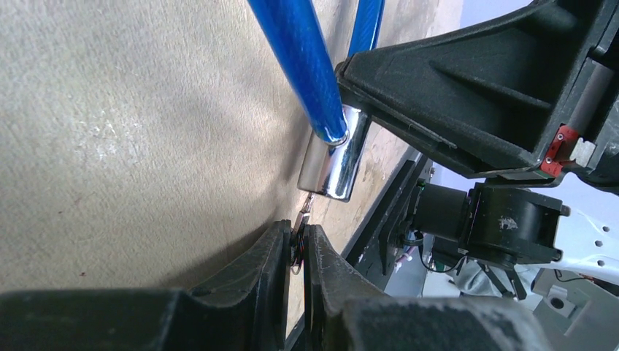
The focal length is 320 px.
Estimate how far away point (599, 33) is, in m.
0.12
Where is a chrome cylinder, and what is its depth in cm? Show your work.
Position in the image: (329, 167)
Opposite edges: (308, 143), (360, 157)
Size in pixels = √((360 − 308)² + (157 − 143)²) = 54 px
Actual size ≈ 2.3 cm
Distance = focal length × actual size / size in pixels = 320 × 2.3 / 54 = 13.6 cm
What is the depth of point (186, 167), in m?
0.10
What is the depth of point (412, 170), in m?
0.38
